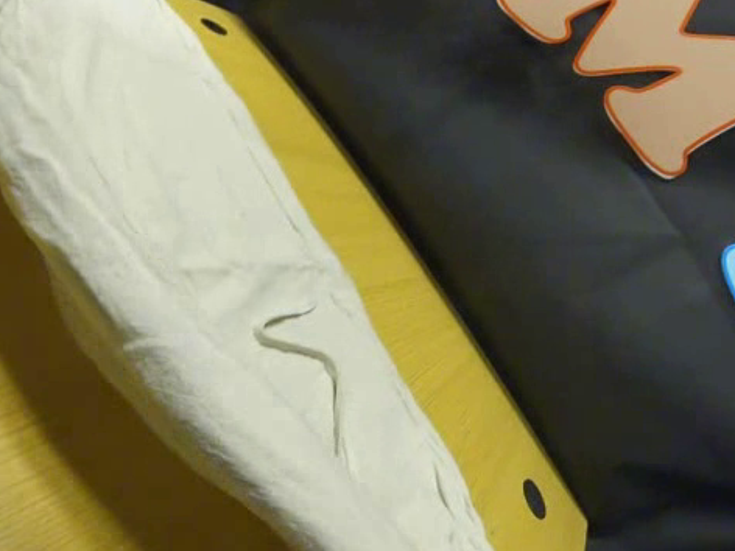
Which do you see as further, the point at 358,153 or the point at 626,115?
the point at 358,153

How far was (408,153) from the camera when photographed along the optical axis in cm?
72.3

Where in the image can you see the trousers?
(189,279)

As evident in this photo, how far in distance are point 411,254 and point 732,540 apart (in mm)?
724

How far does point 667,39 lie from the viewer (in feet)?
1.58

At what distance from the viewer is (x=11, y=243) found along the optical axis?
0.20 meters

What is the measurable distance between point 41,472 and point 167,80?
45.3cm

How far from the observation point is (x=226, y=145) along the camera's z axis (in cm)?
46.7

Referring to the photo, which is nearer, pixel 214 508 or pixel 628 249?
pixel 214 508

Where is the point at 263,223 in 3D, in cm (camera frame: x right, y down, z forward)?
(-8.8, -5.3, 42.0)

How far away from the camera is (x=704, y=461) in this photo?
522 millimetres

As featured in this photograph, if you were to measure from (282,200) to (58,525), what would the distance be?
0.39 metres

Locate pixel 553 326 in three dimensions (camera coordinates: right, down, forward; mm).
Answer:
(241, 69, 611)

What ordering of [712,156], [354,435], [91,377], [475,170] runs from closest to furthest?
[91,377] < [354,435] < [712,156] < [475,170]

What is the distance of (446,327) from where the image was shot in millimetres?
639

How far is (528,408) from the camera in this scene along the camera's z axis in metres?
0.67

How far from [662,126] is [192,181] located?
1.706 ft

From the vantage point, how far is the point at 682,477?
0.54m
